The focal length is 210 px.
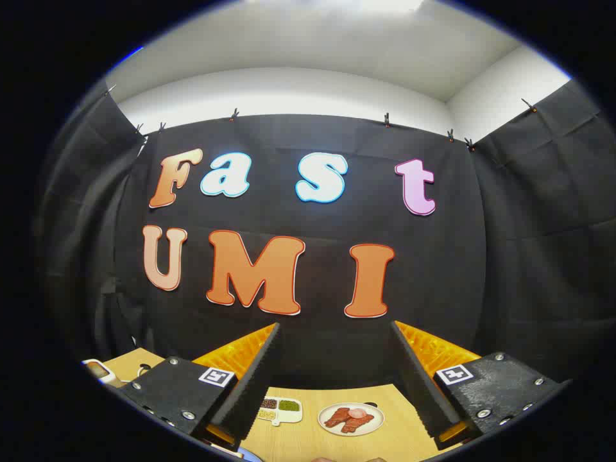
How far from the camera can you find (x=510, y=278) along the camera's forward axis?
18.24 inches

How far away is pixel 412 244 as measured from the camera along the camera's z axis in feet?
2.216

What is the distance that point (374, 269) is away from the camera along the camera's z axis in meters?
0.679

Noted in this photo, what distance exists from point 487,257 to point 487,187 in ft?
1.108

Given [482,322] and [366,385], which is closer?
[482,322]

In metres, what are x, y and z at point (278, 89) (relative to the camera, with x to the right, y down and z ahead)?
(-0.250, -1.130, 1.145)

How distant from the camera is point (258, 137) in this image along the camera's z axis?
798 millimetres

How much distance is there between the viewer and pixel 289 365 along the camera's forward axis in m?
0.657

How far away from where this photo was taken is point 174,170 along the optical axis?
2.690 feet

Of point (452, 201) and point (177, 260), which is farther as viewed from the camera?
point (177, 260)

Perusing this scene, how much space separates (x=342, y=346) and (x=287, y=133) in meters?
0.979

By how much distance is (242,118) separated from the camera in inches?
32.80

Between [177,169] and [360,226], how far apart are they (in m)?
0.875

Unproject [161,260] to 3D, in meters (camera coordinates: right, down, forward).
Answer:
(-0.668, 0.137, 0.773)

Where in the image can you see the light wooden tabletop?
(299, 442)

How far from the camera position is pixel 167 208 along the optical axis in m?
0.797

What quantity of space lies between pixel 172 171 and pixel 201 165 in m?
0.181

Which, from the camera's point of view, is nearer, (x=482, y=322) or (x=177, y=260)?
(x=482, y=322)
